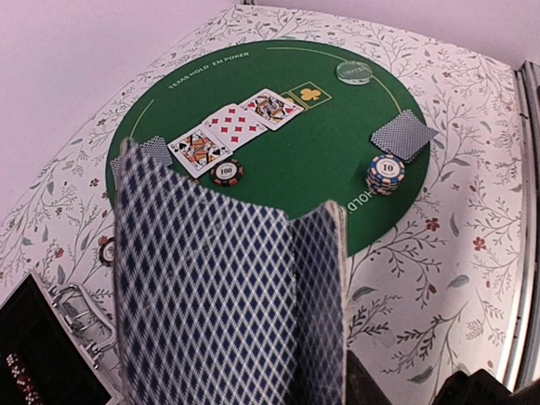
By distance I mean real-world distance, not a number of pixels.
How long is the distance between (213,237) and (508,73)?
704mm

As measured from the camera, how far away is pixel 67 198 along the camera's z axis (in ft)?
1.345

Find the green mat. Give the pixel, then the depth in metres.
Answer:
(304, 163), 0.393 metres

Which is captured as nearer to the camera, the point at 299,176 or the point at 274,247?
the point at 274,247

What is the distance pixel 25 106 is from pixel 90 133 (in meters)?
0.130

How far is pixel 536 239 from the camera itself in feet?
1.020

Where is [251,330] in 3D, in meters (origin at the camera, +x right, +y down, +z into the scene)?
(-0.004, 0.030, 0.071)

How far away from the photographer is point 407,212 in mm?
341

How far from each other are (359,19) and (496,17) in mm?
333

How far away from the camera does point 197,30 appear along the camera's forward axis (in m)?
0.658

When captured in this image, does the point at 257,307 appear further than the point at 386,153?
No

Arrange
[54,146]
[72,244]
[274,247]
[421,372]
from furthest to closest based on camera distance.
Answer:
[54,146]
[72,244]
[421,372]
[274,247]

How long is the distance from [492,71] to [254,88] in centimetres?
47.4

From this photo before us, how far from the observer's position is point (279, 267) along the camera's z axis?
0.083m

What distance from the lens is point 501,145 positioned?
38.2 cm

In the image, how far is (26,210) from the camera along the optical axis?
1.346 feet

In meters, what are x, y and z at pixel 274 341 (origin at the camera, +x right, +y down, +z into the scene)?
(0.001, 0.035, 0.075)

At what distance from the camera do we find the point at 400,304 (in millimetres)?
285
